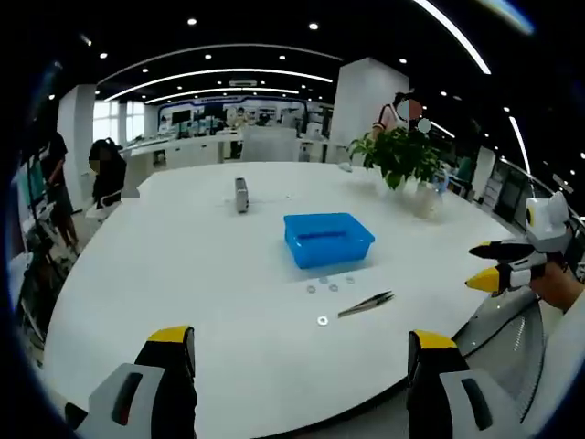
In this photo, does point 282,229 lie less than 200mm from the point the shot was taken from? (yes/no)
no
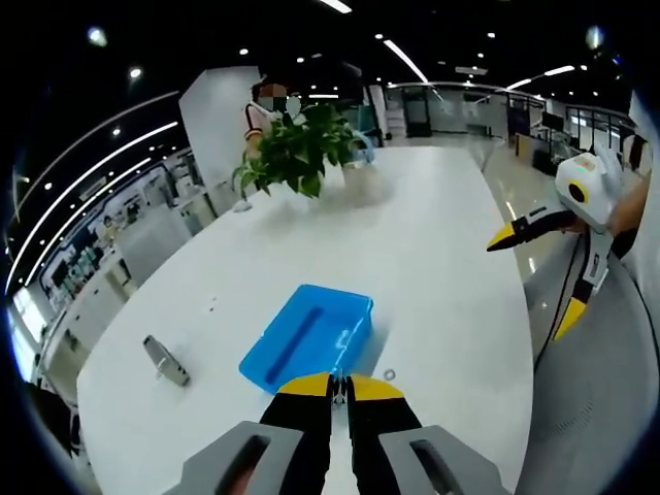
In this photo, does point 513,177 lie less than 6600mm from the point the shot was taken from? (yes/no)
yes
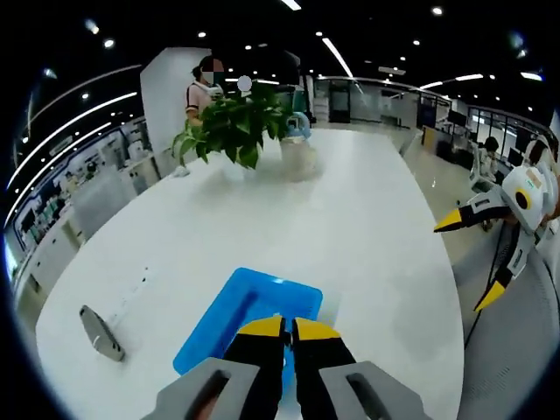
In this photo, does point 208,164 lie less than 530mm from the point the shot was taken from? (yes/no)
no
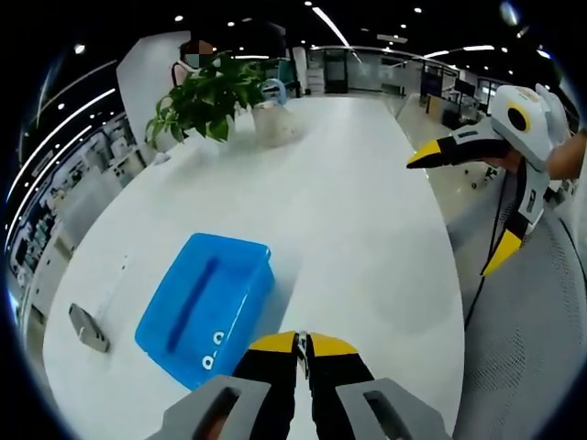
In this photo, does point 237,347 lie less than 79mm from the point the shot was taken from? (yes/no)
no
